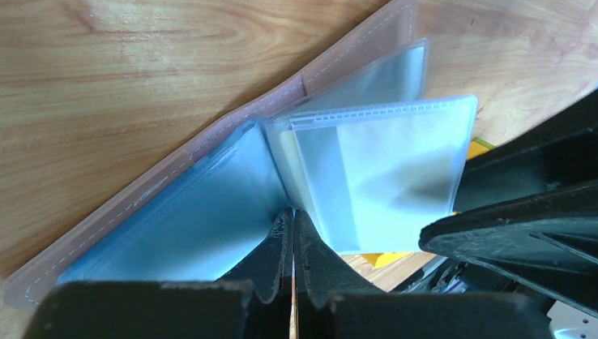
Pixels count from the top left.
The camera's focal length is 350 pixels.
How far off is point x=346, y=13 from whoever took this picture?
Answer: 0.120 meters
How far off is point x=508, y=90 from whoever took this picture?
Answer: 0.283 meters
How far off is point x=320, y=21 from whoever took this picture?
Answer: 0.114 meters
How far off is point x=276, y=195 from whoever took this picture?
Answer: 0.134 meters
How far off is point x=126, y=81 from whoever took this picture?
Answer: 0.083 meters
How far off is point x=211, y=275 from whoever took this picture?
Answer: 0.131 meters
